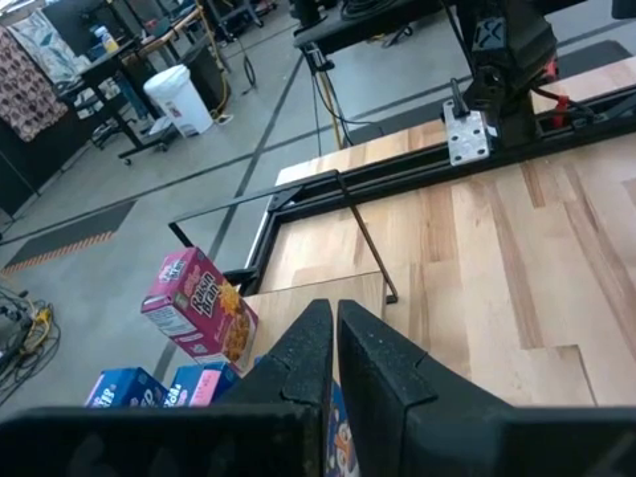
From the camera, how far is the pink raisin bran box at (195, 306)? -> About 40.5 cm from the camera.
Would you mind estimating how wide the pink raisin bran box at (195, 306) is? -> It's about 8.0 cm across.
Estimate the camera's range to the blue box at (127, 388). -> The depth is 31.8 cm.
